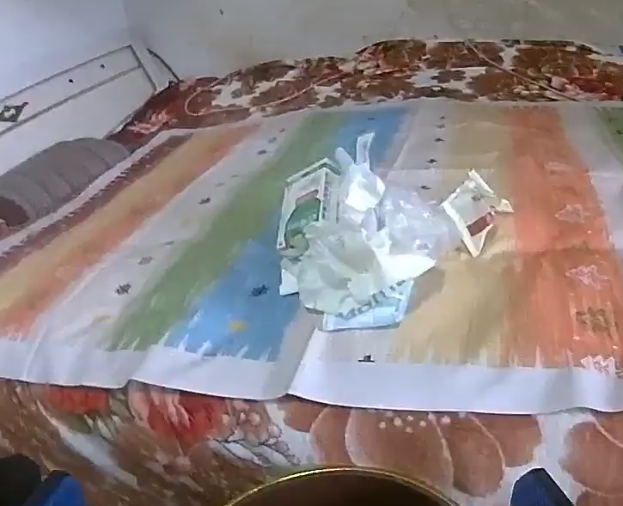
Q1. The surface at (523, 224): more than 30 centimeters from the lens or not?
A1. Yes

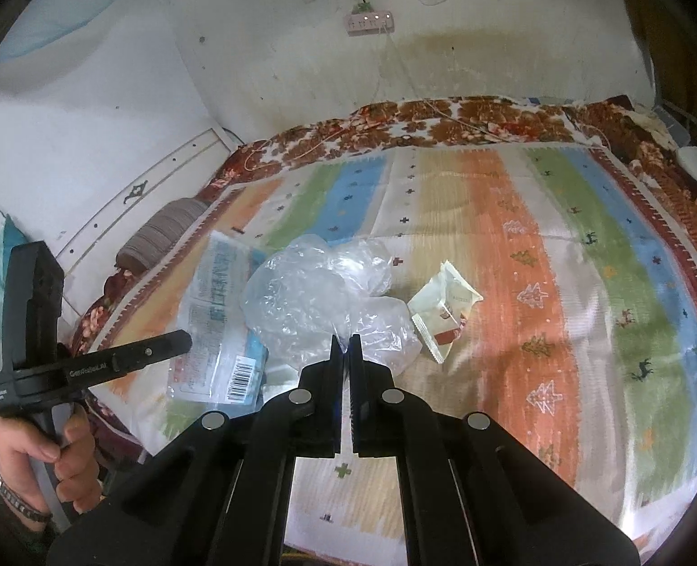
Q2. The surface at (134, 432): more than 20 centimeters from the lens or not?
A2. Yes

